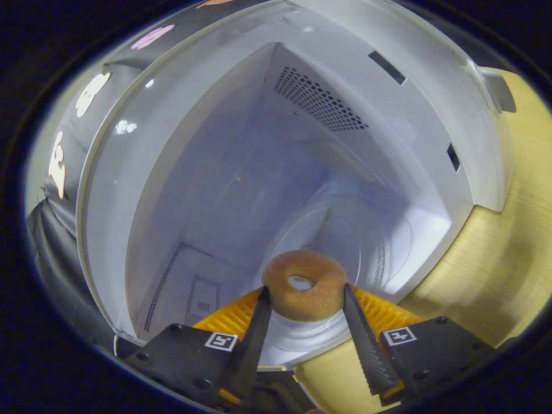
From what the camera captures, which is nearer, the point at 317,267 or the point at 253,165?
the point at 317,267

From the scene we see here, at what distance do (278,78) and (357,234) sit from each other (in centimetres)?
18.3

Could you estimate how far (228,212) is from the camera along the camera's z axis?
305 millimetres

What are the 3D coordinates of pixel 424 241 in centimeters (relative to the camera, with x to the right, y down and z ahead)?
(12.0, 3.2, 11.2)

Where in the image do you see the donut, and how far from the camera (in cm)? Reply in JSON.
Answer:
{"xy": [304, 284], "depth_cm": 13.2}

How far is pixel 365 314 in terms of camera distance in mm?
79

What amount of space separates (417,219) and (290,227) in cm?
20.9

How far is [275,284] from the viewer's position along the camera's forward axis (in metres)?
0.125

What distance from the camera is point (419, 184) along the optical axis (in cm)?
9.4

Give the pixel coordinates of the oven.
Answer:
(301, 144)

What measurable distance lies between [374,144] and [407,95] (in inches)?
1.68

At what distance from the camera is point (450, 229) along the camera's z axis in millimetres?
98

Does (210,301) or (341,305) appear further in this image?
(210,301)

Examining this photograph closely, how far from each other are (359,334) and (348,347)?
0.131 meters

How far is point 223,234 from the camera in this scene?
30.9cm

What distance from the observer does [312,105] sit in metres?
0.097

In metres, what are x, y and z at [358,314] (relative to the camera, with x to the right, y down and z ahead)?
(0.044, 0.070, 0.080)

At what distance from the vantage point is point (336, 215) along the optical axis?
0.233m

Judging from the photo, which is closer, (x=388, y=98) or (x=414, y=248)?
(x=388, y=98)
